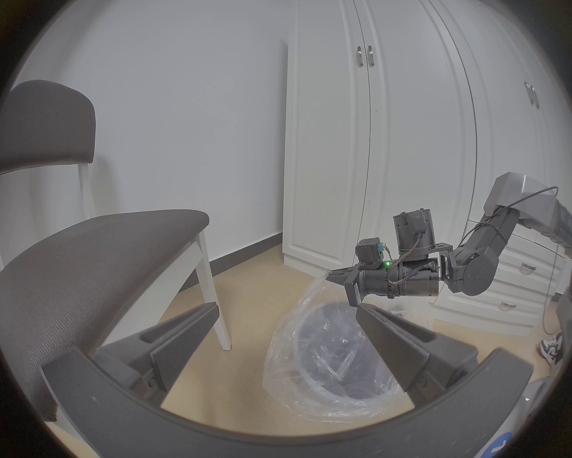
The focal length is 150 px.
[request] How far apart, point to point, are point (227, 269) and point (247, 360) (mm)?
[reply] 542 millimetres.
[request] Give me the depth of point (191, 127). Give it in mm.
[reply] 509 millimetres.
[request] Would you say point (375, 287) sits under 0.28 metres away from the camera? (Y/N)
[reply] Y.
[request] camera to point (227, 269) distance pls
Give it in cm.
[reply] 83.8 centimetres.
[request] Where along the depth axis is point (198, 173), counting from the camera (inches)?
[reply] 23.6 inches.
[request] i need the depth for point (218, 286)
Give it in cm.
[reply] 70.3 centimetres.
